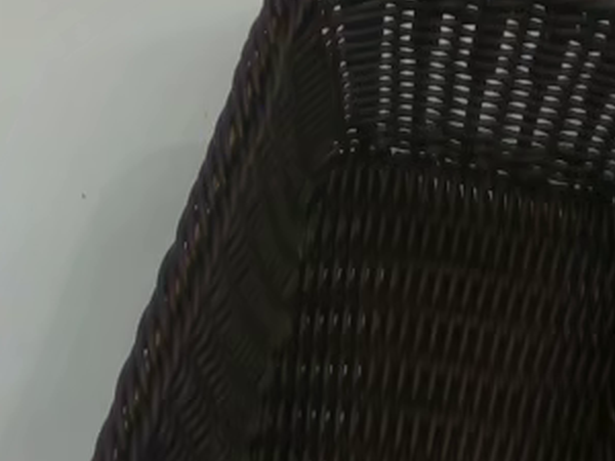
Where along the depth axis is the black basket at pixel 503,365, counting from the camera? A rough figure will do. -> 488 mm or so.
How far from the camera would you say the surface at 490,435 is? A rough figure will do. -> The surface at 490,435 sits about 473 mm away.
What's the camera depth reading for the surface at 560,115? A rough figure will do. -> Close to 521 mm.
